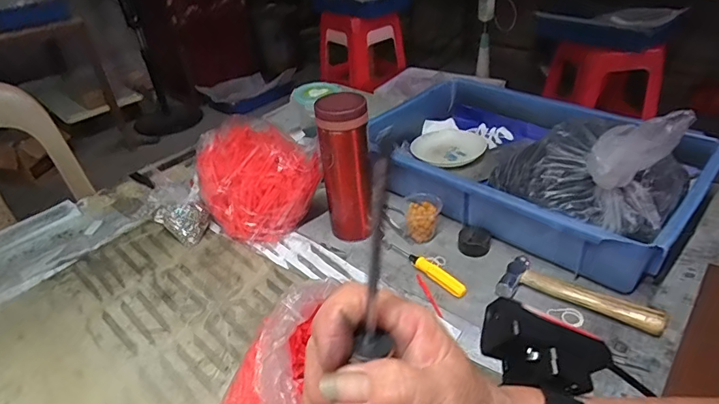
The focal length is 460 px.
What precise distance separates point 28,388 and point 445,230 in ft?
1.618

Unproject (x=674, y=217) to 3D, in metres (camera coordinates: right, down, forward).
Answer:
(0.328, 0.017, 0.480)

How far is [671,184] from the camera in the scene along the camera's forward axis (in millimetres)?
500

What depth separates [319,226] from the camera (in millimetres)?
632

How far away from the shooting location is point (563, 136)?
0.531m

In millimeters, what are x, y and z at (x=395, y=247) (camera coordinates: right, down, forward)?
(46, 58, 592)

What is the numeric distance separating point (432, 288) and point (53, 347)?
0.417m

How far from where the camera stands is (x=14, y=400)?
0.449 metres

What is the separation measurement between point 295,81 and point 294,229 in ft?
6.975

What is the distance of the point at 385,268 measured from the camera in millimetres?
570

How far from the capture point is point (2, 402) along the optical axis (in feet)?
1.470

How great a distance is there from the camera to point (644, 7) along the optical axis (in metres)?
1.727

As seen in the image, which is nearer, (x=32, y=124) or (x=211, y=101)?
(x=32, y=124)

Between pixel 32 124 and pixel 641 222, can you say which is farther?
pixel 32 124

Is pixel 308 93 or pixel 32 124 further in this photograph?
pixel 32 124

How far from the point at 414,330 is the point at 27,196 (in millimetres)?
2296

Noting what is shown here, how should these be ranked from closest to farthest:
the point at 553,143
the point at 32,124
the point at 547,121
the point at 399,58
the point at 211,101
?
the point at 553,143, the point at 547,121, the point at 32,124, the point at 399,58, the point at 211,101

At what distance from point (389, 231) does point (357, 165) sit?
0.114 metres

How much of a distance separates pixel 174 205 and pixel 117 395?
259mm

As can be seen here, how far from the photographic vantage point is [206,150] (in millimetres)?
661

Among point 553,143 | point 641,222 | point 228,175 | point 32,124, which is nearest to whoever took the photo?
point 641,222

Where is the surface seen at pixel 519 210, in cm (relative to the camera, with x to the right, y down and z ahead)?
(18.1, 1.0, 52.3)

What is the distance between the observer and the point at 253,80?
2757 millimetres
